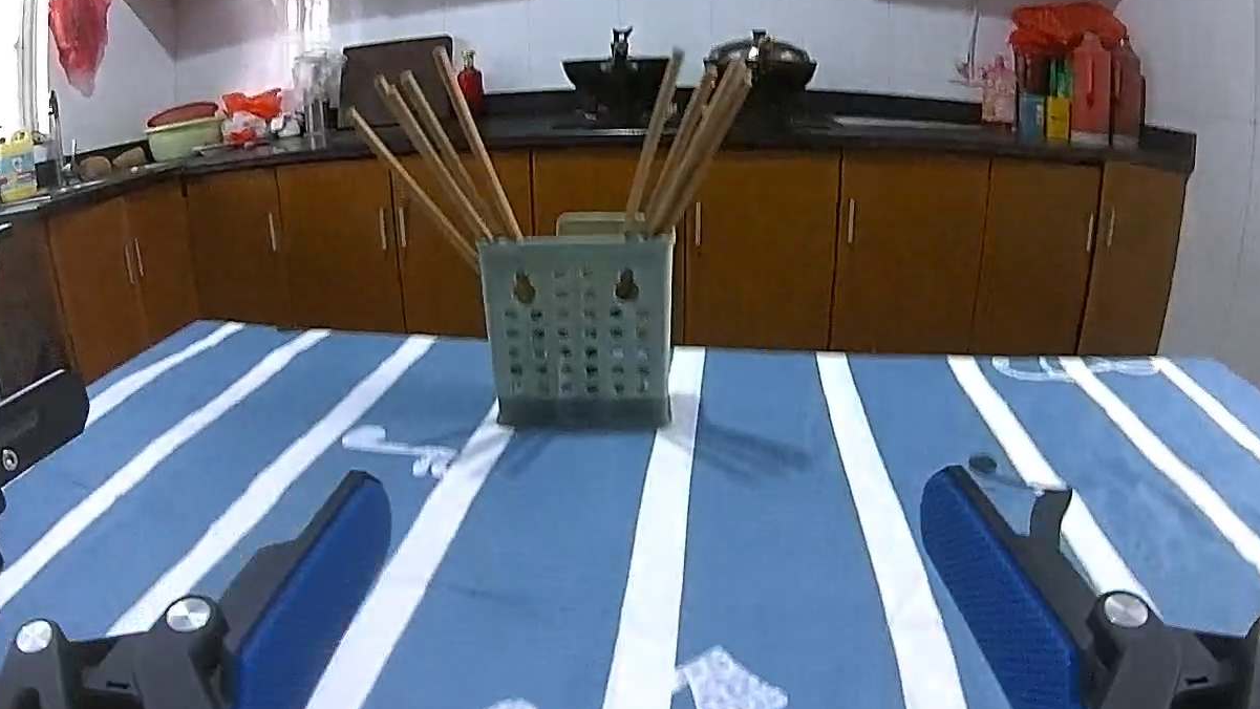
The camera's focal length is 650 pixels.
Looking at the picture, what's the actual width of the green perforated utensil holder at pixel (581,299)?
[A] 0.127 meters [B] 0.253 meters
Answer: [A]
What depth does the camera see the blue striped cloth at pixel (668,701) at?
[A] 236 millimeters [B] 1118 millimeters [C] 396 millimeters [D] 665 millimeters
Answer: [A]
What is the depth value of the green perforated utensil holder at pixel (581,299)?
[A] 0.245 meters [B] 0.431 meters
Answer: [B]
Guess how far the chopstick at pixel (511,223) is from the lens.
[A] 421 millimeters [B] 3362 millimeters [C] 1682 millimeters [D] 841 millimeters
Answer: [A]
